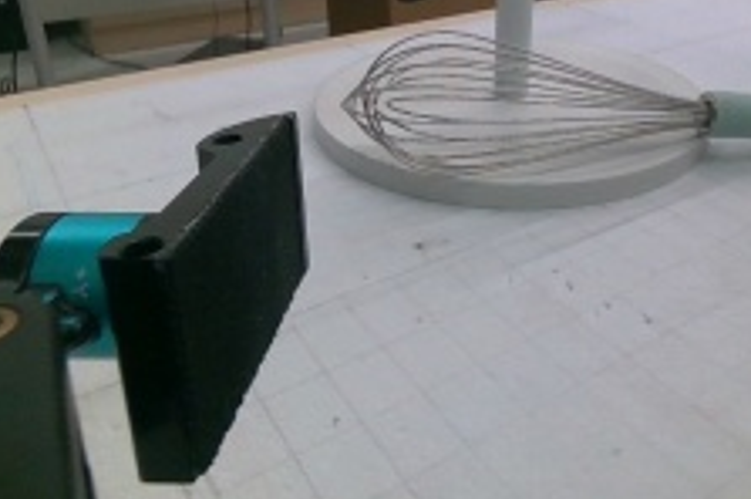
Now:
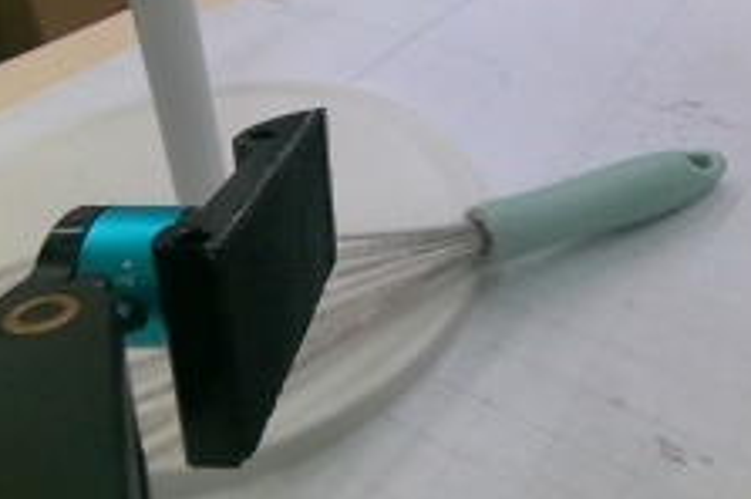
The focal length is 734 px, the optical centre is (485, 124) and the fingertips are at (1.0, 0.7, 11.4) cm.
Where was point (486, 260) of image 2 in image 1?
[708, 131]
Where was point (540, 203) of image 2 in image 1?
out of view
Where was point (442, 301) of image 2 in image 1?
[668, 150]
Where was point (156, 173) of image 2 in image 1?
[480, 67]
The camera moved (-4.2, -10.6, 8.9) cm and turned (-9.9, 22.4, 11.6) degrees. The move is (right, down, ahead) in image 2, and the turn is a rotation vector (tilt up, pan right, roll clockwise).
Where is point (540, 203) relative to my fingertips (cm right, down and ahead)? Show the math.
Match in image 1: out of view, so can't triangulate
Depth ~ 26.3 cm
Right of the camera = (x - centre x) * depth / focal length = (540 - 485) * 26.3 / 734 = 2.0 cm
Down from the camera = (y - centre y) * depth / focal length = (203 - 124) * 26.3 / 734 = 2.8 cm
From the fingertips = (right, down, depth) - fingertips = (2.0, 2.8, 26.3) - (1.0, 0.7, 11.4) = (1.0, 2.1, 14.9) cm
Is that point where the fingertips would close? no
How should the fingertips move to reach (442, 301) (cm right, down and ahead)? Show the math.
Match in image 1: (668, 150)
Lens distortion: small
With the camera's turn undone = (668, 150) rotated by (9.9, -22.4, -11.6) degrees = (367, 14)
Parallax in y = 14 - 301 = -287 px
Pixels from centre = 14 - 124 = -110 px
Depth = (focal length * move down - pixels from centre * move ahead) / parallax = (734 * (-10.6) - (-110) * 8.9) / (-287) = (-7780.4 - (-979)) / (-287) = -6801.4 / (-287) = 23.7 cm
Right of the camera = (x - centre x) * depth / focal length = (442 - 485) * 23.7 / 734 = -1.4 cm
Down from the camera = (y - centre y) * depth / focal length = (301 - 124) * 23.7 / 734 = 5.7 cm
From the fingertips = (right, down, depth) - fingertips = (-1.4, 5.7, 23.7) - (1.0, 0.7, 11.4) = (-2.4, 5.0, 12.3) cm
Is that point where the fingertips would close? no
